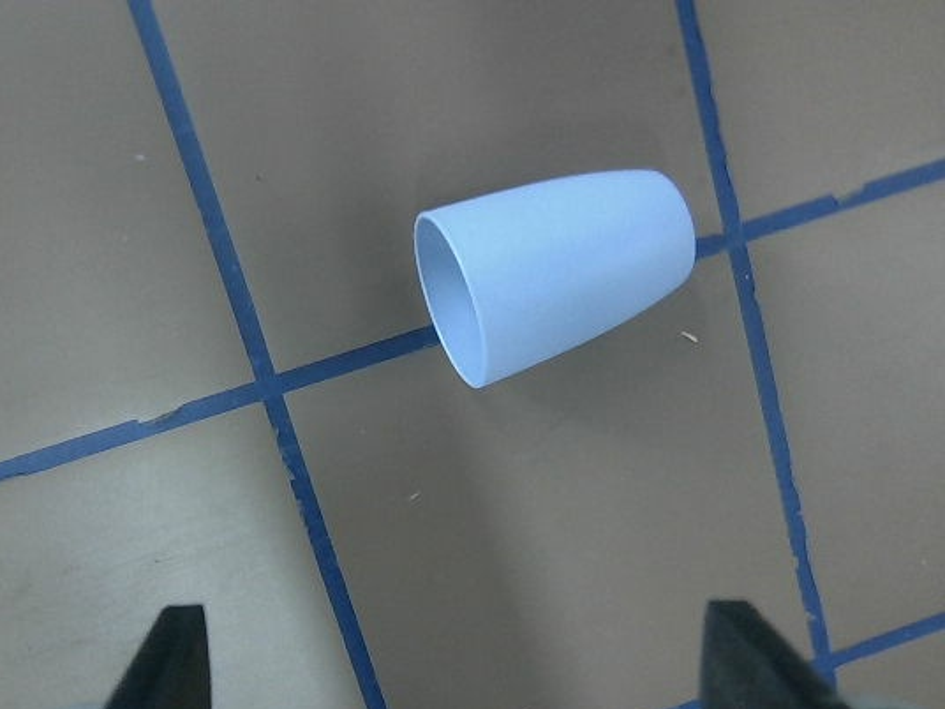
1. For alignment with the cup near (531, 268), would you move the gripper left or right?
right
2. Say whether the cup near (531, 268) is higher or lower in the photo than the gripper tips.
higher
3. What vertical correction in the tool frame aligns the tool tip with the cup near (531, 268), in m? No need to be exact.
up: 0.06 meters
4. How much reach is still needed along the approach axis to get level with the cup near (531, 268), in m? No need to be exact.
about 0.18 meters
